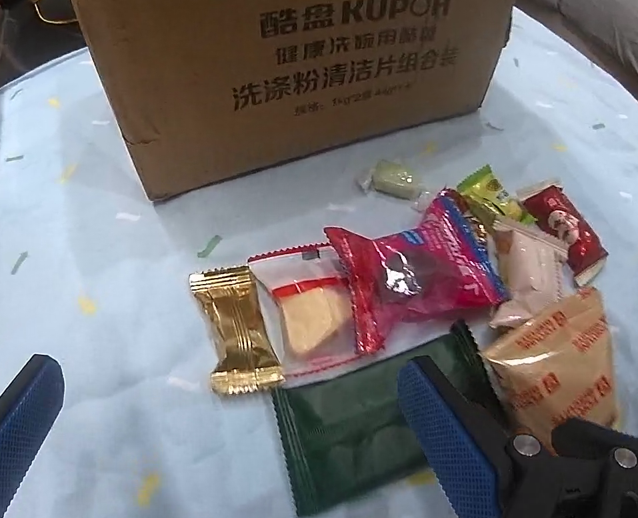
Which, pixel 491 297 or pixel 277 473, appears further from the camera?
pixel 491 297

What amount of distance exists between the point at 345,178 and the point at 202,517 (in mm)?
180

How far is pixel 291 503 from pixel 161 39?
7.24 inches

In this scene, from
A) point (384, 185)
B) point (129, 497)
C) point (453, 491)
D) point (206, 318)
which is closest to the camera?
point (453, 491)

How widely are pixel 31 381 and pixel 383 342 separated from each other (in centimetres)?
12.6

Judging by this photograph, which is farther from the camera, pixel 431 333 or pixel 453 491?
pixel 431 333

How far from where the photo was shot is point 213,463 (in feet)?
0.470

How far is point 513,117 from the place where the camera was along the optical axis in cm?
26.6

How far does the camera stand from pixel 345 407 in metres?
0.155

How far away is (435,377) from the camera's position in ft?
0.341

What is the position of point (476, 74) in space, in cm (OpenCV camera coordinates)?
(10.5, -11.2, 22.8)

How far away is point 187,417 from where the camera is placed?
15.2cm

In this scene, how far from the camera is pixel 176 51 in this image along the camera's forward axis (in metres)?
0.138

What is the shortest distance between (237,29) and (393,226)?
0.120 meters

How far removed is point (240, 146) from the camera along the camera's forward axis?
0.646 feet

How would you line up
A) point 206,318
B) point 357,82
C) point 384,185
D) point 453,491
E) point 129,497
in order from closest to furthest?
point 453,491
point 129,497
point 206,318
point 357,82
point 384,185

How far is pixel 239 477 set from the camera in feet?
0.464

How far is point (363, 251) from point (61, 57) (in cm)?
33.3

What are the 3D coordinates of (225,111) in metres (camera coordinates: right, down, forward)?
(-0.041, -0.067, 0.174)

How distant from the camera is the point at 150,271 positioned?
18.5cm

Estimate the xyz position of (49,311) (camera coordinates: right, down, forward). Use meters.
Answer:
(-0.130, 0.028, 0.168)

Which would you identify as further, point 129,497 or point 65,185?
point 65,185

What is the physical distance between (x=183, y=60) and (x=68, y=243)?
4.65 inches
